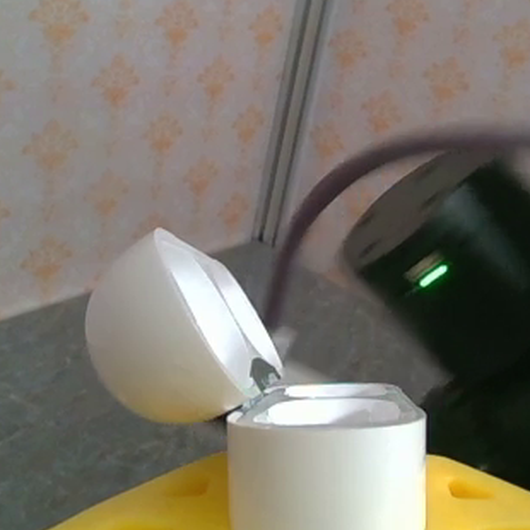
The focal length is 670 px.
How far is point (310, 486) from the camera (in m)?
0.062
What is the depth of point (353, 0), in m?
0.836
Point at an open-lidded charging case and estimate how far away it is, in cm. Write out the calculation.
Position in the image: (183, 351)
Opposite edges: (120, 257), (223, 412)
Apparent span = sqrt((223 - 120)^2 + (412 - 257)^2) = 186 px
Actual span ≈ 1.9 cm
Distance from the camera = focal length * actual span / apparent span = 670 * 1.9 / 186 = 6.8 cm
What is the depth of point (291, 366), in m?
0.688
